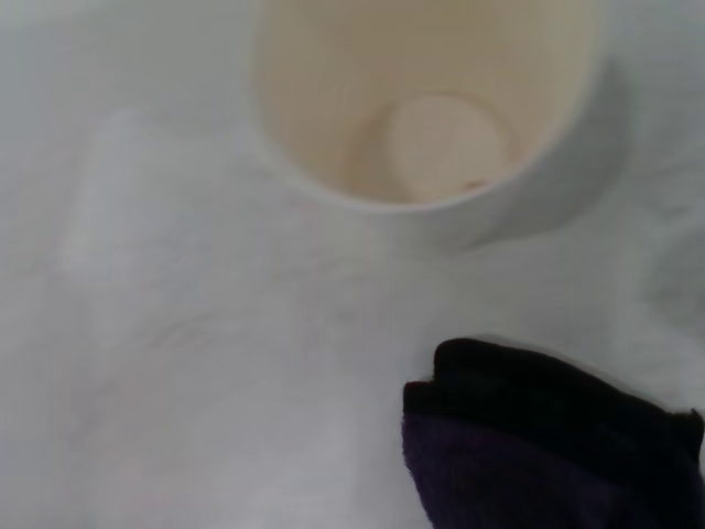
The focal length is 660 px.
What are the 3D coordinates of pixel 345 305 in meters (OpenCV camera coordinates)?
(-0.005, 0.014, 0.238)

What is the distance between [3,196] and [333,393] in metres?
0.16

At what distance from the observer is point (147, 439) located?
0.786 ft

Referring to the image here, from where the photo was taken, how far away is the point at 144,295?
256mm

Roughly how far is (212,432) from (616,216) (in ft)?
0.52

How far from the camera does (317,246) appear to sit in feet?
0.80

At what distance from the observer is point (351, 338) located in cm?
23.4

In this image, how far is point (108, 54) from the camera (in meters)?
0.28

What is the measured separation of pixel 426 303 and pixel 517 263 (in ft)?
0.11

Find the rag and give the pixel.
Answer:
(551, 456)

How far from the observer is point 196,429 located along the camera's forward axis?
23.9cm

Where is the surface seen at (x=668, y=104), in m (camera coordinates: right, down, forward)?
(0.103, -0.054, 0.226)

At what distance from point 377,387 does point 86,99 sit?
0.17 meters

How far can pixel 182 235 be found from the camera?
0.852 ft

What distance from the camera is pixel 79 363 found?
254mm
